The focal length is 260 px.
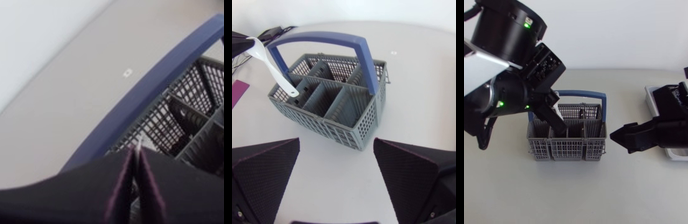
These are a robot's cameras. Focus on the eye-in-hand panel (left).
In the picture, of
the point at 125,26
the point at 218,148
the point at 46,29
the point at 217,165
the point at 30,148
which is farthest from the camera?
the point at 46,29

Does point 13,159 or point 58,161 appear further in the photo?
point 13,159

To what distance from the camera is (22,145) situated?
57.7 centimetres

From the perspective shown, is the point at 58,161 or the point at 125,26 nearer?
the point at 58,161

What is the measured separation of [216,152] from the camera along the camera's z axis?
10.87 inches

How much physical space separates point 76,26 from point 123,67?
0.258m

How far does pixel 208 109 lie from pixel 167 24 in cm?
25.9

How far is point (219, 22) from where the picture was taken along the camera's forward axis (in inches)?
7.27

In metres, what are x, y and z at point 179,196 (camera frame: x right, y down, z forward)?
(0.016, 0.021, 0.060)

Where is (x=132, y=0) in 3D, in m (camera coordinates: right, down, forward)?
(0.052, -0.301, 0.671)

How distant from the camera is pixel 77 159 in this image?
17.8 centimetres

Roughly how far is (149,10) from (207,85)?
34.9 cm

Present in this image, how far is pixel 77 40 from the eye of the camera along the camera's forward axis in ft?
2.278

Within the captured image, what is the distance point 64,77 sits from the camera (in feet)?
2.066

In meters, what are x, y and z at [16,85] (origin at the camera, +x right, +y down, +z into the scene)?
(-0.267, -0.068, 0.706)

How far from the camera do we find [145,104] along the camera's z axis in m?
0.174

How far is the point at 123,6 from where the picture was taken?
678 millimetres

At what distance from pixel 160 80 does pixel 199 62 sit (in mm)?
151

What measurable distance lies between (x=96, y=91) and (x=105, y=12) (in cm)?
28.5

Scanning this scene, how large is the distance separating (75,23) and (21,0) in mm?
172

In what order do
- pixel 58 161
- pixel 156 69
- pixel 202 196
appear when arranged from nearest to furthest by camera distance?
pixel 202 196
pixel 156 69
pixel 58 161

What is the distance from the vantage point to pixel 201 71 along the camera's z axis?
314 mm

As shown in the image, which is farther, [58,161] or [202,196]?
[58,161]
